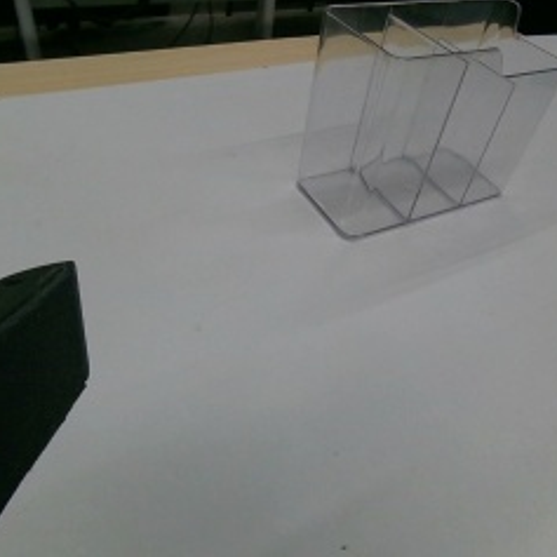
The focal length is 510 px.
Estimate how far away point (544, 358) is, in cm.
23.9
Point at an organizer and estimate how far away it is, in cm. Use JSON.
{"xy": [435, 85], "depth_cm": 23.0}
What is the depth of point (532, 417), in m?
0.216
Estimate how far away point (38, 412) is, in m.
0.075
